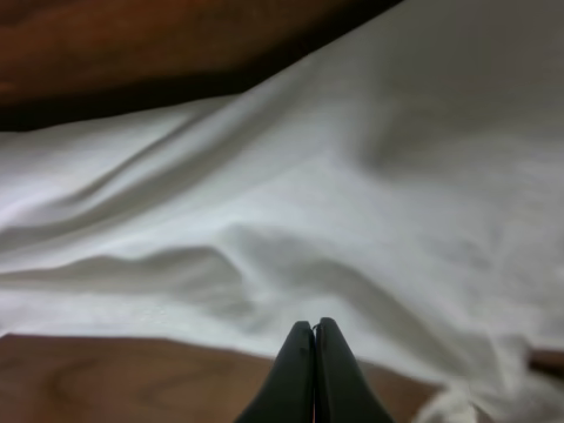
The Euclidean distance from the white fabric located at 413,176 to the point at 494,267 measures two inches.
The Euclidean distance from the point at 536,383 to the point at 179,256 measures seven inches.
The Euclidean distance from the point at 425,48 to the point at 444,349 measures five inches.
